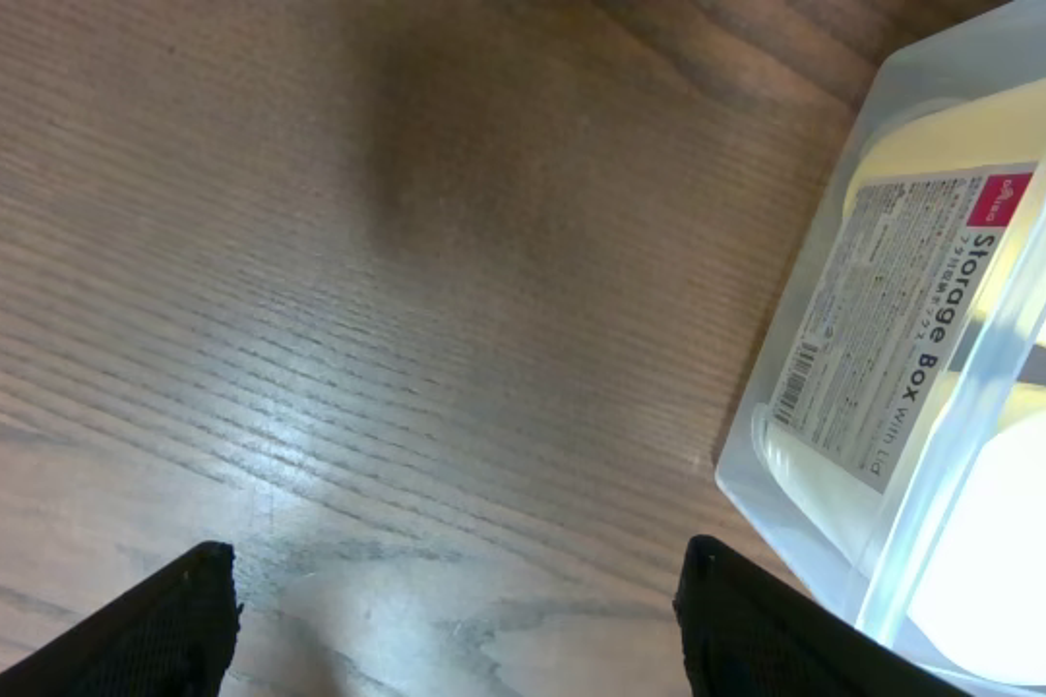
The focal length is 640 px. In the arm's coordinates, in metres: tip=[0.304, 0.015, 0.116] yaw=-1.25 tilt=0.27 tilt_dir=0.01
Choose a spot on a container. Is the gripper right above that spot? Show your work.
Container: at (890, 467)
Going straight down, the gripper lands at: (412, 376)
Offset right in the image ≈ 0.109 m
Offset up in the image ≈ -0.001 m
Image right, in the arm's axes = (cos(yaw), sin(yaw)) = (cos(-1.25), sin(-1.25)) = (0.315, -0.949)
Image up, in the arm's axes = (-sin(yaw), cos(yaw)) = (0.949, 0.315)
Move = offset right × image right + offset up × image up = 0.109 × (0.315, -0.949) + (-0.001) × (0.949, 0.315) = (0.033, -0.104) m
Goal = tip + move = (0.304, 0.015) + (0.033, -0.104) = (0.337, -0.089) m
Length of the move = √(0.033² + (-0.104)²) = 0.109 m
Lined up (within 0.02 m)? 0.109 ≥ 0.02, so no
